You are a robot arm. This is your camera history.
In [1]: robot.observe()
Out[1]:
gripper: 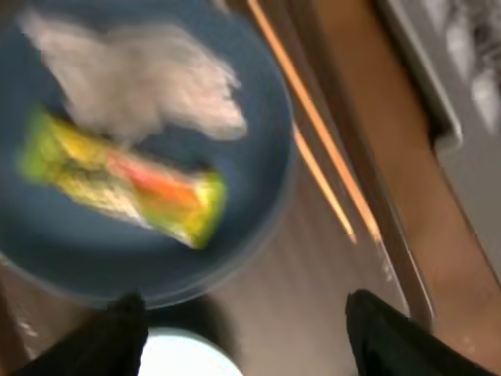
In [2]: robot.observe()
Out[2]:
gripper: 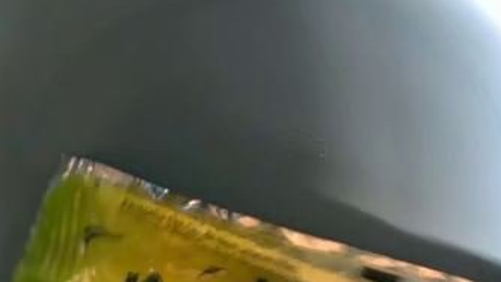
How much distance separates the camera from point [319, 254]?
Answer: 10.5cm.
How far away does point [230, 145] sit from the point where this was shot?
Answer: 10.7cm.
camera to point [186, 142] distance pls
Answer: 10.6cm.
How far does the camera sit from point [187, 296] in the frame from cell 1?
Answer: 20.3cm.
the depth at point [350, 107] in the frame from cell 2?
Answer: 11.0cm.
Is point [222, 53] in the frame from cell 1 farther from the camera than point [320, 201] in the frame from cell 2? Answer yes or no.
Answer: Yes.
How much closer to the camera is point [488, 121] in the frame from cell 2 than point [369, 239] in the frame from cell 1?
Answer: 16.3cm.
